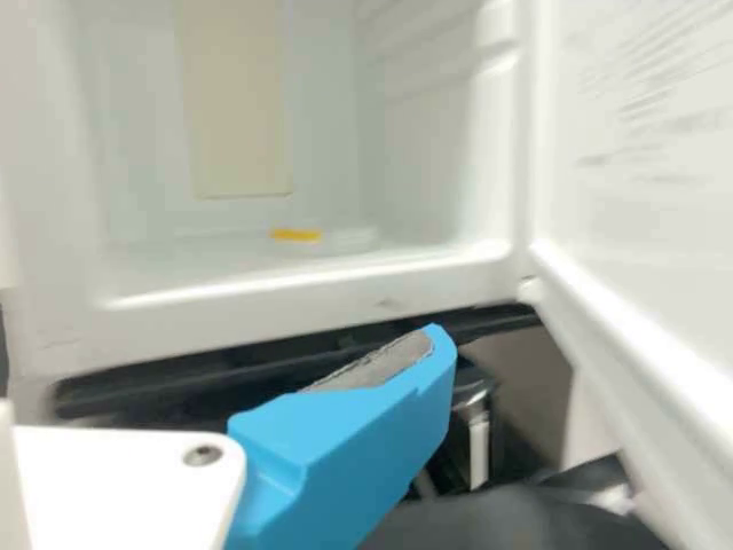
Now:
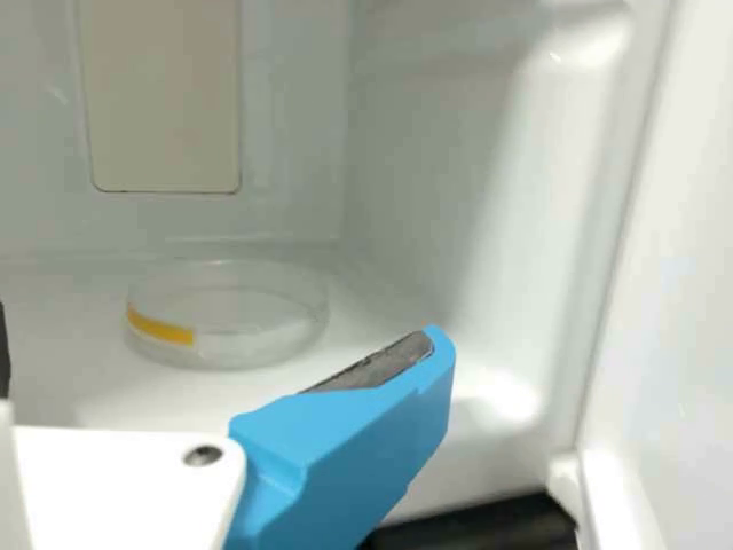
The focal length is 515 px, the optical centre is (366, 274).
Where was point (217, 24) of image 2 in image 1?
[273, 83]
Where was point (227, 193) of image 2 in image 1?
[285, 193]
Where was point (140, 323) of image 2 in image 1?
[282, 237]
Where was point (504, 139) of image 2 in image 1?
[468, 118]
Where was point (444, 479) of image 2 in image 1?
[462, 286]
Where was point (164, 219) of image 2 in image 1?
[243, 216]
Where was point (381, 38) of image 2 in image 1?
[382, 81]
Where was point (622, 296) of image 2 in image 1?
[536, 177]
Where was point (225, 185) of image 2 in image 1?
[283, 188]
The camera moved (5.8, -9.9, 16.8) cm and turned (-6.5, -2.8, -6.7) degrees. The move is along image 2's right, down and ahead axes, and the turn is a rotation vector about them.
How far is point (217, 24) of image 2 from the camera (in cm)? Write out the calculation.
In image 1: (273, 83)
Lens distortion: small
With the camera's turn undone = (273, 83) rotated by (6.5, 2.8, 6.7) degrees = (322, 6)
Disparity in x = 322 − 217 = 105 px
Pixels from centre = 322 − 366 = -44 px
Depth = (focal length × move right − pixels from centre × move ahead) / disparity = (515 × 5.8 − (-44) × 16.8) / 105 = (2987 − (-739.2)) / 105 = 3726.2 / 105 = 35.5 cm
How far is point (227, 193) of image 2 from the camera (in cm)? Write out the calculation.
In image 1: (285, 193)
Lens distortion: small
With the camera's turn undone = (285, 193) rotated by (6.5, 2.8, 6.7) degrees = (322, 125)
Disparity in x = 322 − 227 = 95 px
Pixels from centre = 322 − 366 = -44 px
Depth = (focal length × move right − pixels from centre × move ahead) / disparity = (515 × 5.8 − (-44) × 16.8) / 95 = (2987 − (-739.2)) / 95 = 3726.2 / 95 = 39.2 cm
